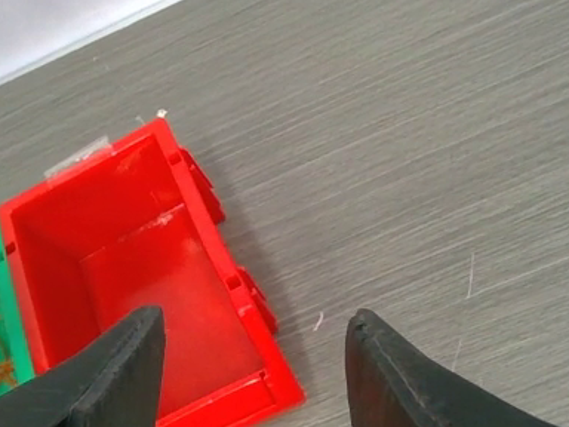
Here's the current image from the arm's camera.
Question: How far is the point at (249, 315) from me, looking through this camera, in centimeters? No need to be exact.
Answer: Approx. 32 centimeters.

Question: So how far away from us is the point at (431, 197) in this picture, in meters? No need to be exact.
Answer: Approx. 0.40 meters.

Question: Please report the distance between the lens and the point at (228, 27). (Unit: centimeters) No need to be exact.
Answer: Approx. 52 centimeters.

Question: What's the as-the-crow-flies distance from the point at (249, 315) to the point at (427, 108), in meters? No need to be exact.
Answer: Approx. 0.20 meters.

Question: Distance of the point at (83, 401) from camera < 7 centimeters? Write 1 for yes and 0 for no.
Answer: 0

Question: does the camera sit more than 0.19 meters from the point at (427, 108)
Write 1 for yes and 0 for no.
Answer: 1

